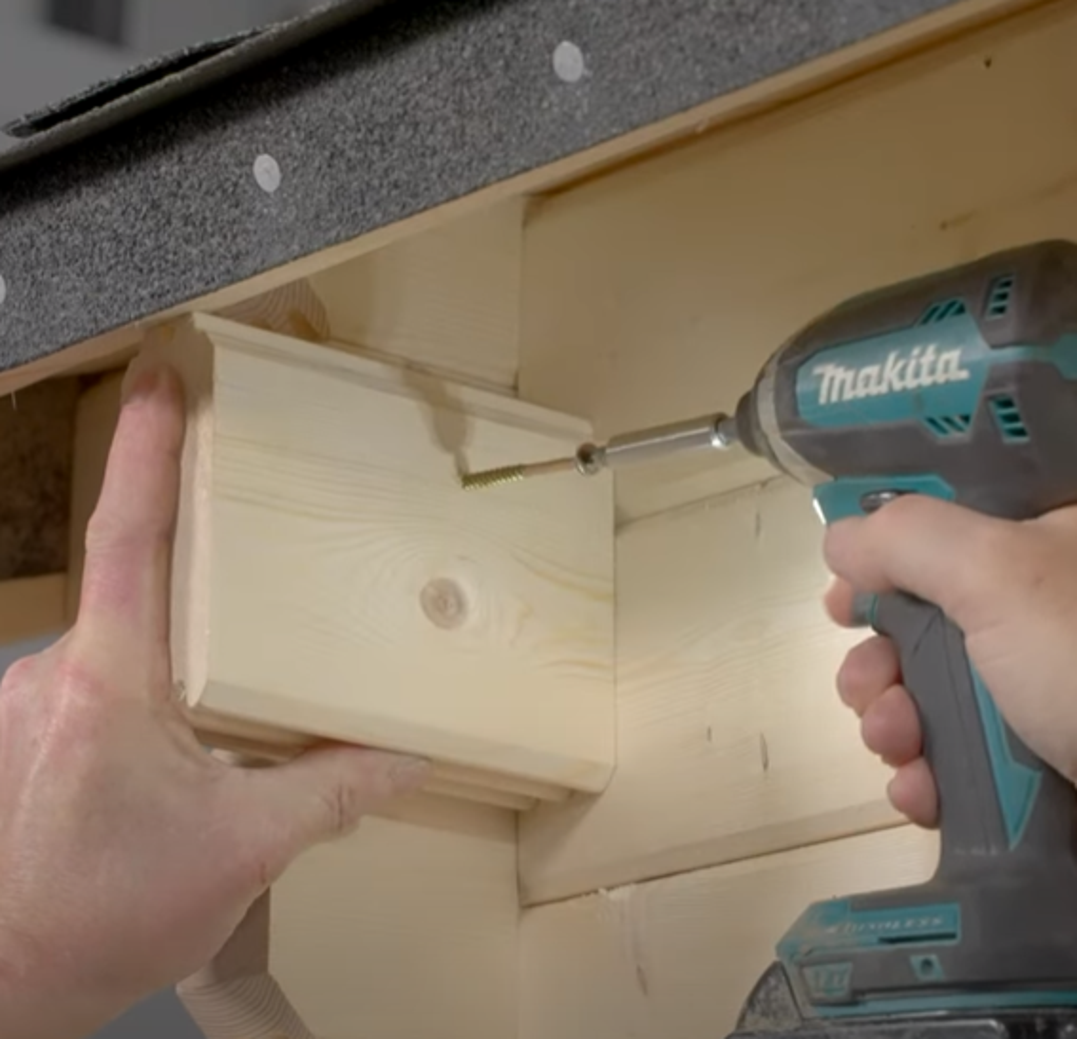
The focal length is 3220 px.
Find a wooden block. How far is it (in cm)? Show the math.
Pixel: (388, 565)
Edges: (145, 356), (612, 751)
Span in the image = √((612 - 145)² + (751 - 356)²) = 612 px
Physical span ≈ 17.0 cm
Distance = focal length · physical span / span in the image = 3220 · 17.0 / 612 = 89.4 cm
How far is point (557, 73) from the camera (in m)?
0.74
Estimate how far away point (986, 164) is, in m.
0.87
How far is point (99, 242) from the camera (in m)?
0.82
